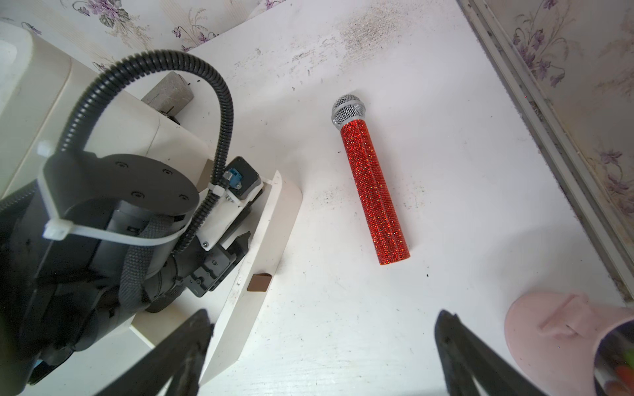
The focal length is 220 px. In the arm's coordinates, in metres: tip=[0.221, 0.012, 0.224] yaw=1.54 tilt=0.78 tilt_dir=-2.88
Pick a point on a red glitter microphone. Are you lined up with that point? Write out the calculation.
Red glitter microphone: at (348, 109)
Spot straight below the gripper: (364, 283)
Gap right in the image ≈ -0.008 m
Gap up in the image ≈ 0.219 m
Image right, in the arm's axes = (cos(yaw), sin(yaw)) = (cos(1.54), sin(1.54)) = (0.031, 1.000)
Image up, in the arm's axes = (-sin(yaw), cos(yaw)) = (-1.000, 0.031)
Move = gap right * image right + gap up * image up = -0.008 * (0.031, 1.000) + 0.219 * (-1.000, 0.031) = (-0.219, -0.001) m
New position = tip + move = (0.221, 0.012) + (-0.219, -0.001) = (0.002, 0.011) m
Distance to move = sqrt((-0.219)^2 + (-0.001)^2) = 0.219 m
Lined up (within 0.02 m)? 0.219 >= 0.02, so no
